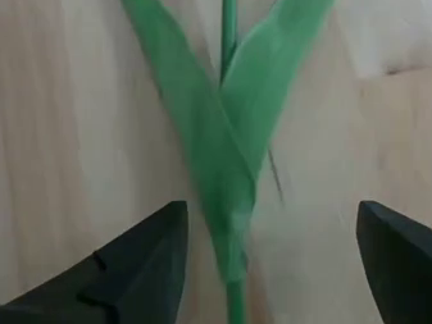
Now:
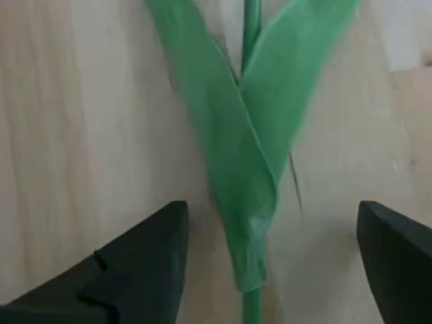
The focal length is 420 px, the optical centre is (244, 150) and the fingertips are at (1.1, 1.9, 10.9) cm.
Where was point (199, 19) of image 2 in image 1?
[182, 36]
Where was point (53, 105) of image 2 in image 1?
[45, 112]
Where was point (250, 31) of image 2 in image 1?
[228, 46]
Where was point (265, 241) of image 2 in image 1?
[246, 235]
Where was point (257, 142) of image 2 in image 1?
[237, 145]
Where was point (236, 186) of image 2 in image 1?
[218, 184]
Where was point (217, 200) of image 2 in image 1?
[201, 197]
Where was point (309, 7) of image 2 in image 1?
[279, 25]
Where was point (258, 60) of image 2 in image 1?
[237, 70]
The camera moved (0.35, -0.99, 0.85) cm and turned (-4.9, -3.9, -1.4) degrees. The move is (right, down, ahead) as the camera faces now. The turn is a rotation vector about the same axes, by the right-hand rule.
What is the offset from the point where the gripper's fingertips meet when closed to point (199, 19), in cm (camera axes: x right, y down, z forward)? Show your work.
In image 1: (182, 36)
Lens distortion: small
With the camera's turn undone = (182, 36) rotated by (4.9, 3.9, 1.4) degrees = (213, -4)
Shift in y = -4 − 19 = -23 px
Pixels from centre = -4 − 150 = -154 px
Depth = (focal length × move down − pixels from centre × move ahead) / shift = (420 × (-0.99) − (-154) × 0.85) / (-23) = (-415.8 − (-130.9)) / (-23) = -284.9 / (-23) = 12.4 cm
Right of the camera = (x − centre x) × depth / focal length = (199 − 244) × 12.4 / 420 = -1.3 cm
Down from the camera = (y − centre y) × depth / focal length = (19 − 150) × 12.4 / 420 = -3.9 cm
From the fingertips = (right, down, depth) − fingertips = (-1.3, -3.9, 12.4) − (1.1, 1.9, 10.9) = (-2.4, -5.8, 1.5) cm
Between the fingers? no
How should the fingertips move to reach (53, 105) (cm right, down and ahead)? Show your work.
In image 1: (45, 112)
Lens distortion: small
With the camera's turn undone = (45, 112) rotated by (4.9, 3.9, 1.4) degrees = (78, 73)
Shift in y = 73 − 105 = -32 px
Pixels from centre = 73 − 150 = -77 px
Depth = (focal length × move down − pixels from centre × move ahead) / shift = (420 × (-0.99) − (-77) × 0.85) / (-32) = (-415.8 − (-65.45)) / (-32) = -350.35 / (-32) = 10.9 cm
Right of the camera = (x − centre x) × depth / focal length = (53 − 244) × 10.9 / 420 = -5.0 cm
Down from the camera = (y − centre y) × depth / focal length = (105 − 150) × 10.9 / 420 = -1.2 cm
From the fingertips = (right, down, depth) − fingertips = (-5.0, -1.2, 10.9) − (1.1, 1.9, 10.9) = (-6.1, -3.1, 0.0) cm
Between the fingers? no
